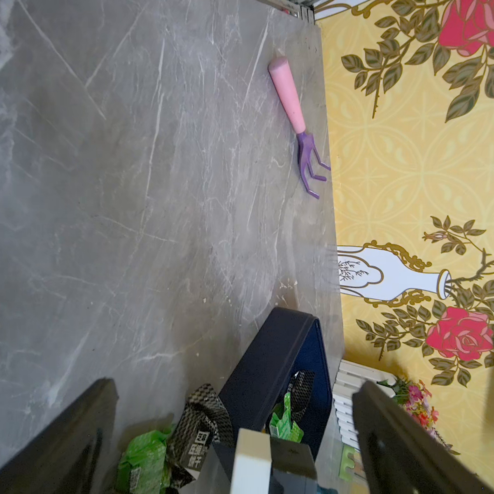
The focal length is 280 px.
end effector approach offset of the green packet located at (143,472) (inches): 2
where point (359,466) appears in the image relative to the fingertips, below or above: below
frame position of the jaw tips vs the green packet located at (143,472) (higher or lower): higher
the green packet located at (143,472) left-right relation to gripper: left
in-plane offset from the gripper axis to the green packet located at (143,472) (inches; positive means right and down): (-3, 6)
